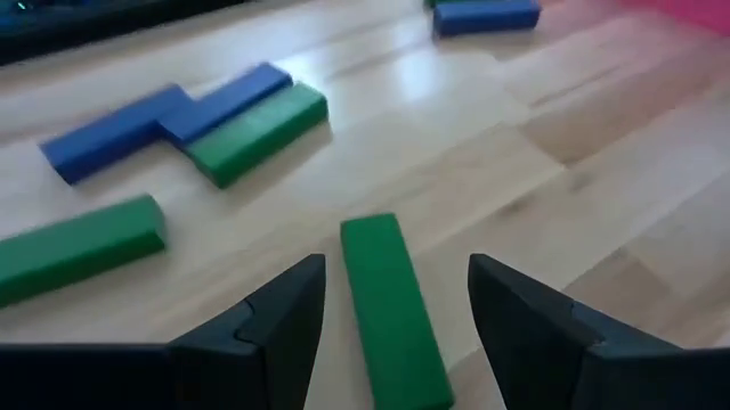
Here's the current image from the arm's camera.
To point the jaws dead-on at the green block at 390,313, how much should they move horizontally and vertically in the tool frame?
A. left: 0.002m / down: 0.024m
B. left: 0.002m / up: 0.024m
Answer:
A. left: 0.002m / down: 0.024m
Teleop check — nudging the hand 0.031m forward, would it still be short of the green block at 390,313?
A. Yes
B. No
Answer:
B. No
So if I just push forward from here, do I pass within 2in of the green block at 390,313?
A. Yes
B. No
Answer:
A. Yes
